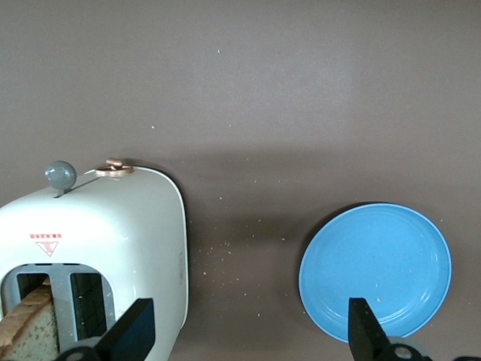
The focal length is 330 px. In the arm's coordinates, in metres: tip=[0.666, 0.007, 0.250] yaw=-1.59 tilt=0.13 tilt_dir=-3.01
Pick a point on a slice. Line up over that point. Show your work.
Slice: at (29, 335)
Where the gripper would land: (260, 184)
Error right in the picture ≈ -0.172 m
Error up in the picture ≈ -0.066 m
Picture right, in the arm's axes = (cos(yaw), sin(yaw)) = (cos(-1.59), sin(-1.59)) = (-0.019, -1.000)
Picture up, in the arm's axes = (-sin(yaw), cos(yaw)) = (1.000, -0.019)
Move = error right × picture right + error up × picture up = -0.172 × (-0.019, -1.000) + (-0.066) × (1.000, -0.019) = (-0.063, 0.173) m
New position = tip + move = (0.666, 0.007) + (-0.063, 0.173) = (0.603, 0.180) m
Length of the move = √((-0.063)² + 0.173²) = 0.184 m
Lined up before moving (within 0.02 m)? 0.184 ≥ 0.02, so no
